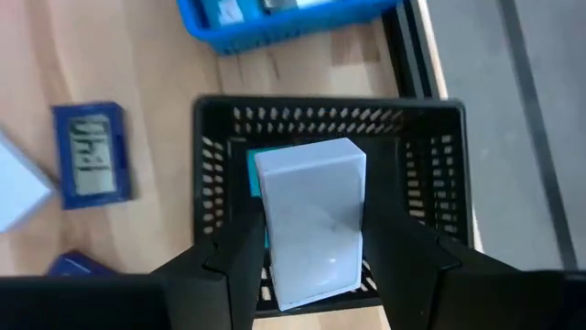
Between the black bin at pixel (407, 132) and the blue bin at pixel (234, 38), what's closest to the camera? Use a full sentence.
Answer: Depth-wise, of the black bin at pixel (407, 132) and the blue bin at pixel (234, 38), the nearer is the blue bin.
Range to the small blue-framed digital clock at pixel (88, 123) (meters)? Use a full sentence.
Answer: Relative to the camera, the small blue-framed digital clock at pixel (88, 123) sits at a depth of 0.179 meters.
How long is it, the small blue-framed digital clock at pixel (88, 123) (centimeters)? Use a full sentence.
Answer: Measured along its longest side, the small blue-framed digital clock at pixel (88, 123) is about 6.0 centimeters.
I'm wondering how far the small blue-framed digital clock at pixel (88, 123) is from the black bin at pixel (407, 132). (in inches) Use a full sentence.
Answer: A string stretched from the black bin at pixel (407, 132) to the small blue-framed digital clock at pixel (88, 123) would measure 8.2 inches.
